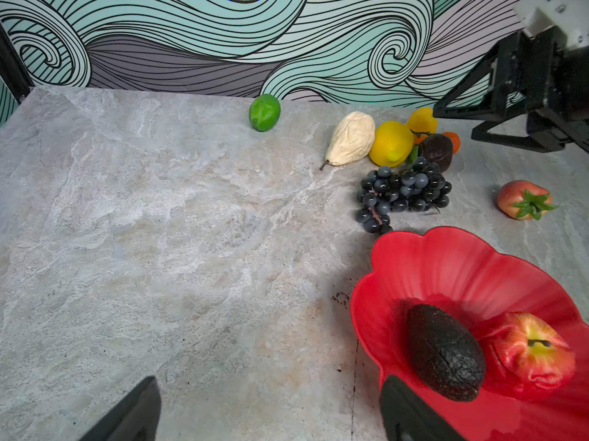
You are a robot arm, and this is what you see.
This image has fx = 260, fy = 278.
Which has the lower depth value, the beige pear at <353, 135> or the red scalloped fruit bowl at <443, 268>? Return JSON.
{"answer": "red scalloped fruit bowl"}

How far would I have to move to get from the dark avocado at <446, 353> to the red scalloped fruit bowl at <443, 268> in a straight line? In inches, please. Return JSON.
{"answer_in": 4.7}

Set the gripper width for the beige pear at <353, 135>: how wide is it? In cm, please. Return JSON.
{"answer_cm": 6.6}

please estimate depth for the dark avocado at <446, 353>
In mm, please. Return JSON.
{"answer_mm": 222}

